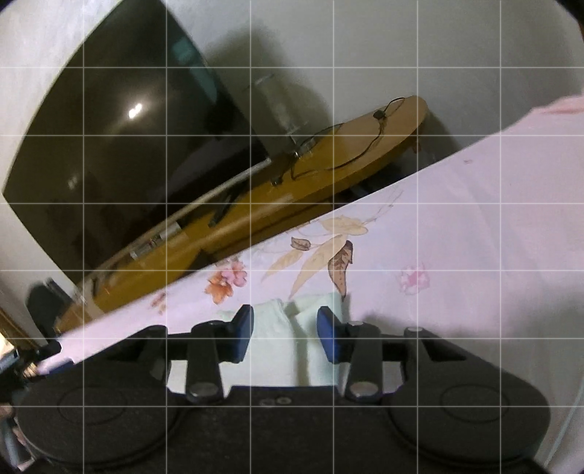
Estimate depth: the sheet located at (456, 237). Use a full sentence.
The sheet located at (456, 237) sits 19.1 centimetres from the camera.
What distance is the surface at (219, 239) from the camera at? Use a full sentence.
The depth of the surface at (219, 239) is 68.2 centimetres.
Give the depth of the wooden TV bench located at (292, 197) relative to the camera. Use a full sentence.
The depth of the wooden TV bench located at (292, 197) is 62.1 centimetres.
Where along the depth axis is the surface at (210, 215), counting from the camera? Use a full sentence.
Seen from the camera, the surface at (210, 215) lies at a depth of 83.1 centimetres.
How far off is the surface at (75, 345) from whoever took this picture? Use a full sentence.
The surface at (75, 345) appears at a camera distance of 45.1 centimetres.
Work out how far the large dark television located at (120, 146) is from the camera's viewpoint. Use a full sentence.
The estimated depth of the large dark television located at (120, 146) from the camera is 69.3 centimetres.
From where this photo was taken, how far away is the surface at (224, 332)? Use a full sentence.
The surface at (224, 332) is at a depth of 10.0 centimetres.
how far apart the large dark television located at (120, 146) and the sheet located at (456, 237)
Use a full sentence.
A straight line from the large dark television located at (120, 146) to the sheet located at (456, 237) would be 87.2 centimetres long.
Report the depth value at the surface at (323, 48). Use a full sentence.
The z-distance from the camera to the surface at (323, 48) is 71.2 centimetres.
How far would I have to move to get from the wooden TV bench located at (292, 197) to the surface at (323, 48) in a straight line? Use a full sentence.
The distance of the wooden TV bench located at (292, 197) from the surface at (323, 48) is about 55.6 centimetres.
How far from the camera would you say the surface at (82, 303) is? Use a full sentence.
Measured from the camera, the surface at (82, 303) is 107.7 centimetres away.
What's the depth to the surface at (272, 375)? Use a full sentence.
The z-distance from the camera to the surface at (272, 375) is 18.1 centimetres.
